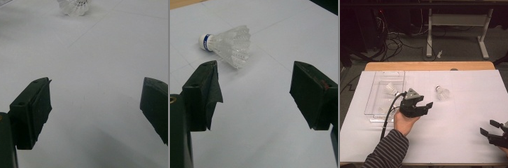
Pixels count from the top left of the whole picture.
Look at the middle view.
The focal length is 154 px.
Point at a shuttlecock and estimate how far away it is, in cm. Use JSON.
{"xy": [228, 45], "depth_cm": 20.5}
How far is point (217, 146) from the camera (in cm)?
16.7
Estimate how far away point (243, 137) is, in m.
0.177
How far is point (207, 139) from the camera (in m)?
0.170
